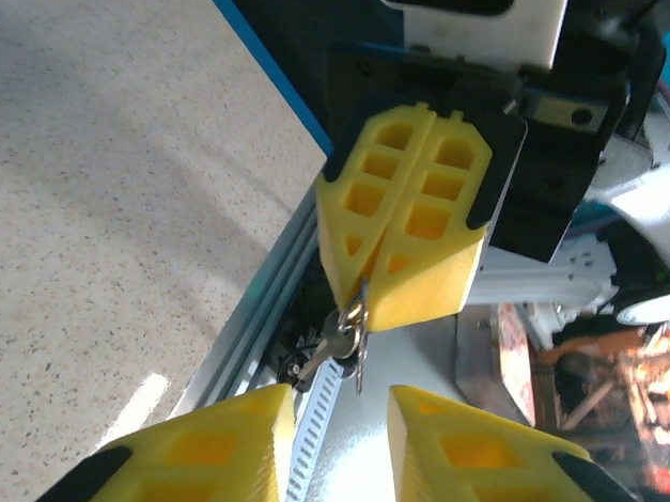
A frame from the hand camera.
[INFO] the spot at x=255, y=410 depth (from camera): 76 millimetres
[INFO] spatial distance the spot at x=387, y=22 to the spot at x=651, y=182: 447 millimetres
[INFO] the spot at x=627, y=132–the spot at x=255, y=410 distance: 227 millimetres
